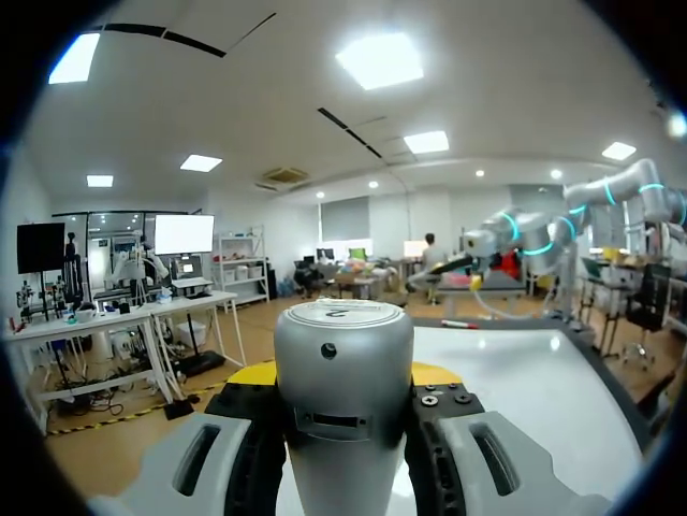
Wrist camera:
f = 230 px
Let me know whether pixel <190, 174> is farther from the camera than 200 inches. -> no
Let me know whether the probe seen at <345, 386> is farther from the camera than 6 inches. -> no
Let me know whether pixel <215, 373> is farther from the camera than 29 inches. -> yes
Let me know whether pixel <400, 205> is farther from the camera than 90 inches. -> yes
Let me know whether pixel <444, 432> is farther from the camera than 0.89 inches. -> yes
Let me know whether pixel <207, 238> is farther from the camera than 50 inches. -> yes
